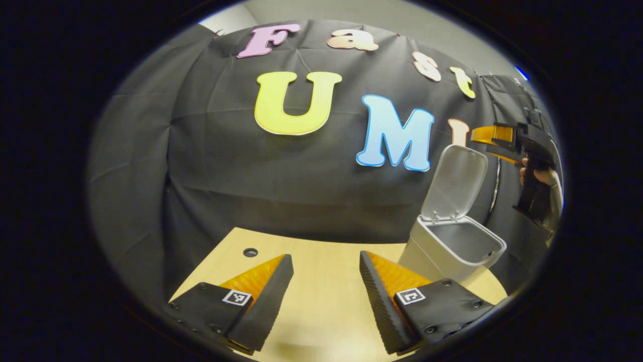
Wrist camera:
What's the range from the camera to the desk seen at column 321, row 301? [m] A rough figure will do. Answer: 0.33 m.
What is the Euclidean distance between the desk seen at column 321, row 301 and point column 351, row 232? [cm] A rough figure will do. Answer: 42 cm.
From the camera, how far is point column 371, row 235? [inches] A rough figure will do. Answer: 28 in.
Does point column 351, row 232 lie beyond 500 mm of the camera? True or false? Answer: True.
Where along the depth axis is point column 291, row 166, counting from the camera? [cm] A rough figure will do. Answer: 61 cm.
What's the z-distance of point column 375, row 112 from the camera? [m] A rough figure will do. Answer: 0.57 m.
